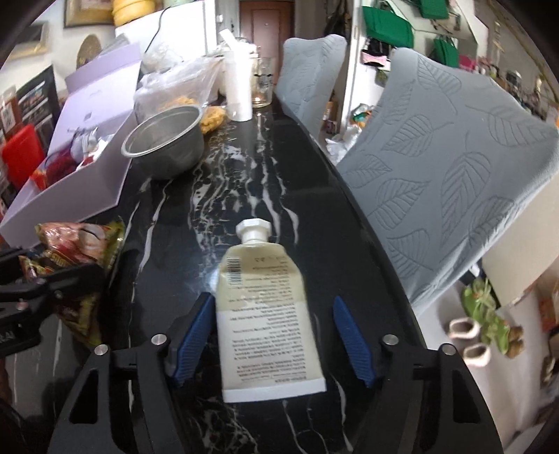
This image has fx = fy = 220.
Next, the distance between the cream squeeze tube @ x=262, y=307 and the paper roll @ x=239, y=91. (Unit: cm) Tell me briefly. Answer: Around 32.5 centimeters, point to point.
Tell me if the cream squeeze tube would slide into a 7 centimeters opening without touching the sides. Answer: Yes
